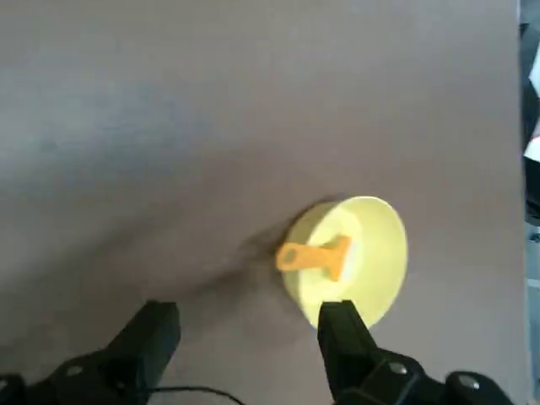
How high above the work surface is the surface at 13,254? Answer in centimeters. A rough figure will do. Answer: about 0 centimeters
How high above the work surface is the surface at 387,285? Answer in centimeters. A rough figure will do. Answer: about 4 centimeters
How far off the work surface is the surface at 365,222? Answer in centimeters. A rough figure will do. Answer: about 2 centimeters
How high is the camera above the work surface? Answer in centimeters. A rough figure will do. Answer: about 23 centimeters
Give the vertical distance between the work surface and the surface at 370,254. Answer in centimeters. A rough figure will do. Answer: about 2 centimeters
